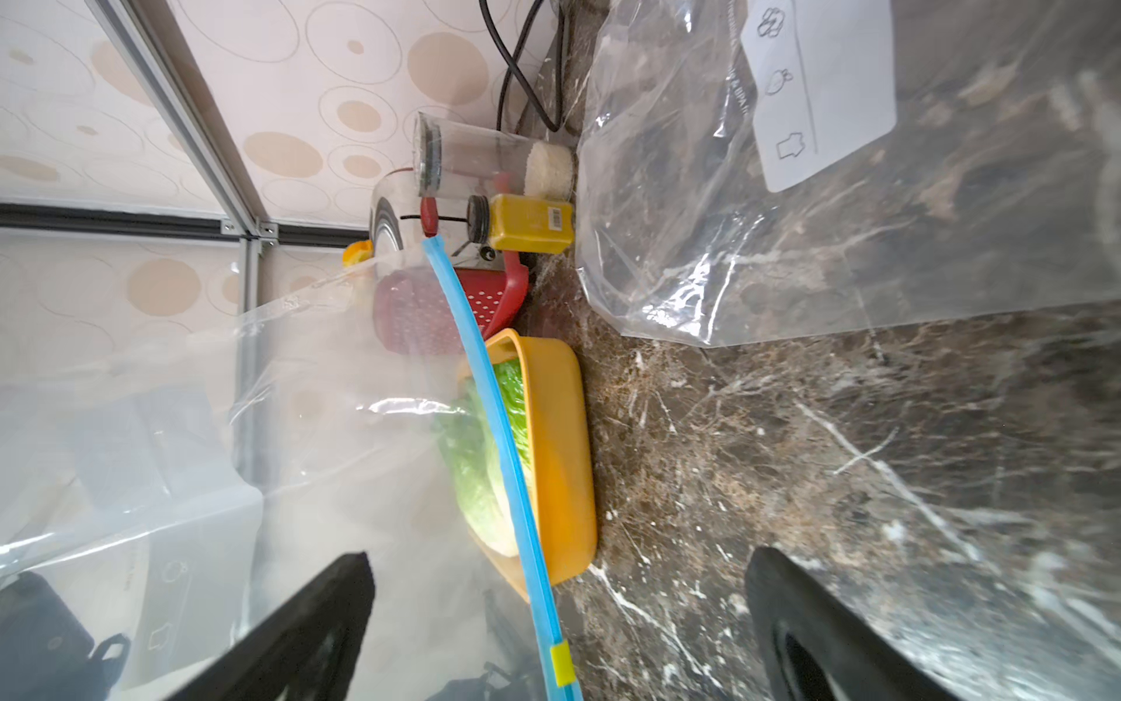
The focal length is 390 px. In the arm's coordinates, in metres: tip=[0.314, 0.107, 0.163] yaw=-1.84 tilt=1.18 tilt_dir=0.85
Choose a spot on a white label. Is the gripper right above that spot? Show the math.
White label: pixel (819, 47)
Spot straight below the gripper: (908, 475)
Gap right in the picture: about -0.027 m
Gap up in the picture: about 0.166 m
Picture right, in the arm's axes = (cos(yaw), sin(yaw)) = (cos(-1.84), sin(-1.84)) = (-0.266, -0.964)
Picture up, in the arm's axes = (-sin(yaw), cos(yaw)) = (0.964, -0.266)
Move = gap right * picture right + gap up * picture up = -0.027 * (-0.266, -0.964) + 0.166 * (0.964, -0.266) = (0.167, -0.018) m
Goal = tip + move = (0.314, 0.107) + (0.167, -0.018) = (0.481, 0.089) m
Distance to move = sqrt(0.167^2 + (-0.018)^2) = 0.168 m
Lined up (within 0.02 m)? 0.168 >= 0.02, so no
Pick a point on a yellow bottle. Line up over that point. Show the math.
Yellow bottle: pixel (515, 222)
Spot straight below the gripper: (908, 475)
Gap right in the picture: about -0.284 m
Gap up in the picture: about 0.149 m
Picture right, in the arm's axes = (cos(yaw), sin(yaw)) = (cos(-1.84), sin(-1.84)) = (-0.266, -0.964)
Picture up, in the arm's axes = (-sin(yaw), cos(yaw)) = (0.964, -0.266)
Move = gap right * picture right + gap up * picture up = -0.284 * (-0.266, -0.964) + 0.149 * (0.964, -0.266) = (0.219, 0.234) m
Goal = tip + move = (0.314, 0.107) + (0.219, 0.234) = (0.533, 0.341) m
Distance to move = sqrt(0.219^2 + 0.234^2) = 0.320 m
Lined up to begin with (within 0.02 m)? 0.320 >= 0.02, so no
